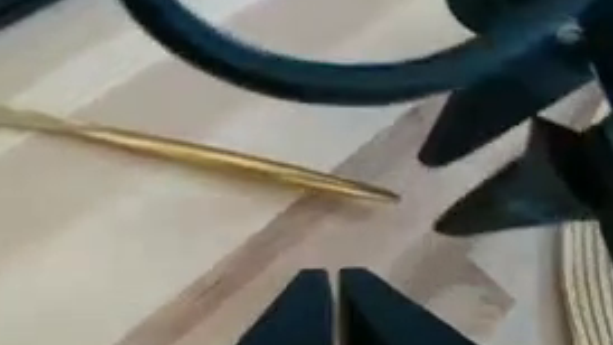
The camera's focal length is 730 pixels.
As far as I can tell, the slim gold utensil at (139,142) is 283 mm from the camera.
From the viewpoint of this photo, pixel (32,312) is 237 mm away.
With pixel (48,146) set to zero depth, pixel (406,54) sits at 69 mm.
Pixel (560,260) sits 296 mm from the camera.
